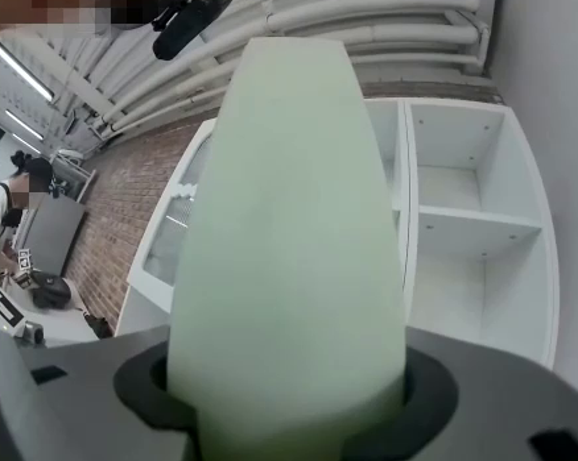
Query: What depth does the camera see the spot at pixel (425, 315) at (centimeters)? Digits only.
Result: 44.4
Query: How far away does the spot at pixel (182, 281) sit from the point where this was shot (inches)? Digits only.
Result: 2.1
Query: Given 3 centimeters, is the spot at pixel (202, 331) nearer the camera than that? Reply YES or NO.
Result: NO.
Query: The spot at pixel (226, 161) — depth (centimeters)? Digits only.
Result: 6.7
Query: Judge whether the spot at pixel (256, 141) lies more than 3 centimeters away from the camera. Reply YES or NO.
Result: YES.
